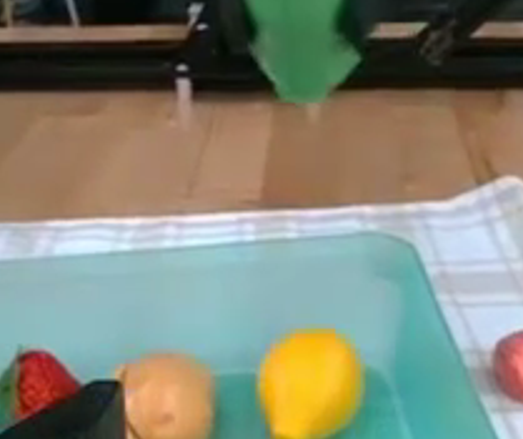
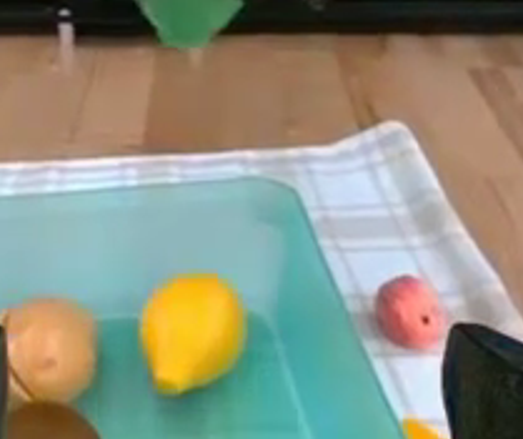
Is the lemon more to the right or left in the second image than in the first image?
left

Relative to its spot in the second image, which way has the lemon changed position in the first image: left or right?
right

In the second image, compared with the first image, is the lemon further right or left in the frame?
left

